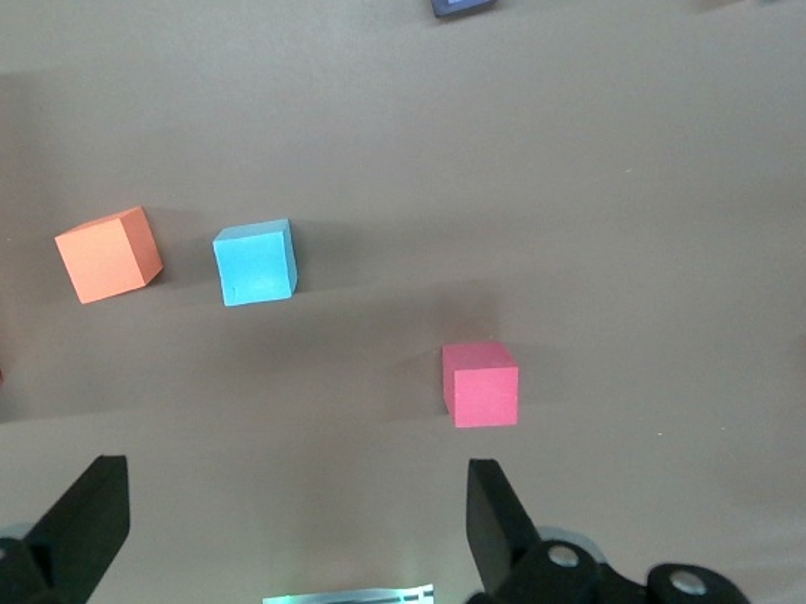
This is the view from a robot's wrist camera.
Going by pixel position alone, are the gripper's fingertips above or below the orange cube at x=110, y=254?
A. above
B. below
B
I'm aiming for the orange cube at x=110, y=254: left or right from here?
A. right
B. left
B
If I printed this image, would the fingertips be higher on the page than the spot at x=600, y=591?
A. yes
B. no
A
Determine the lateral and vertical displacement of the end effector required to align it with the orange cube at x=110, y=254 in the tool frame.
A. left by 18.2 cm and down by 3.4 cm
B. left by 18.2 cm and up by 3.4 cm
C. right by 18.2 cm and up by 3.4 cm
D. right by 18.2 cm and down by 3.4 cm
B
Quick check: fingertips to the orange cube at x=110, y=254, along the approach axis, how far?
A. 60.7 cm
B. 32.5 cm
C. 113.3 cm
B
